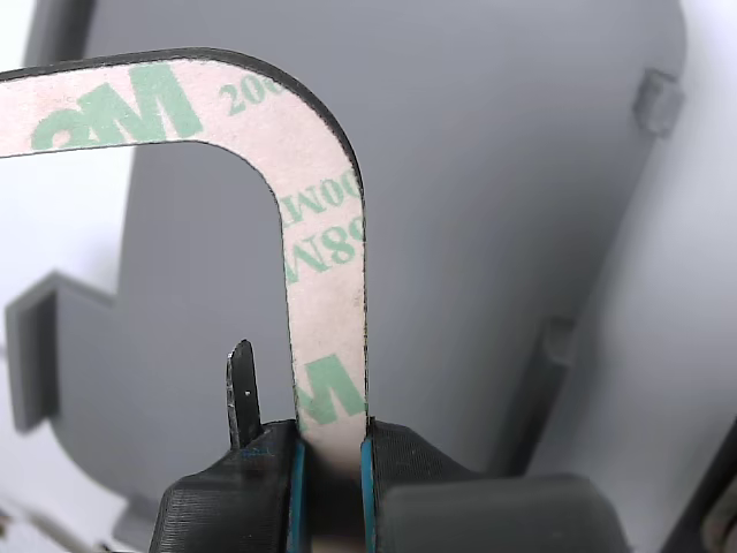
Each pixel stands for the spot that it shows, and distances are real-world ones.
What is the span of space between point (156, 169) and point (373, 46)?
80mm

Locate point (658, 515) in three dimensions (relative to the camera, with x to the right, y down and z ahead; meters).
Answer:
(0.112, 0.090, 0.293)

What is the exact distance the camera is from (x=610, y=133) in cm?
18.7

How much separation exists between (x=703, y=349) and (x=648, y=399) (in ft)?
0.09

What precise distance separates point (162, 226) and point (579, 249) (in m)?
0.12

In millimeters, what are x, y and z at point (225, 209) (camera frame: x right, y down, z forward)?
(-46, -25, 228)

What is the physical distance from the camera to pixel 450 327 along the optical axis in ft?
0.74

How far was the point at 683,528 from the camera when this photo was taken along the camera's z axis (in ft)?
0.96

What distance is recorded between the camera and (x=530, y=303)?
215 mm

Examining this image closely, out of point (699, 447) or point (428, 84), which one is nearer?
point (428, 84)

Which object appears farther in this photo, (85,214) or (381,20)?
(85,214)

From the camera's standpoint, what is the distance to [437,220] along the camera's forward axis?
0.21 meters

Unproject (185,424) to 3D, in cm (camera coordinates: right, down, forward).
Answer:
(-7.2, 4.8, 28.4)

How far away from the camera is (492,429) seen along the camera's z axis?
9.41 inches

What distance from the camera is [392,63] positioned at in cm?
19.5

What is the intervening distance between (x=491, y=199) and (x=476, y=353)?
48 mm

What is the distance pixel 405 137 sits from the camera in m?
0.20

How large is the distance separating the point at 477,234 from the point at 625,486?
0.14 metres

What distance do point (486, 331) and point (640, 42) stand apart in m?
0.09

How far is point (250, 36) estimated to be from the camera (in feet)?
0.66

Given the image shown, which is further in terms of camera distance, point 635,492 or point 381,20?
point 635,492
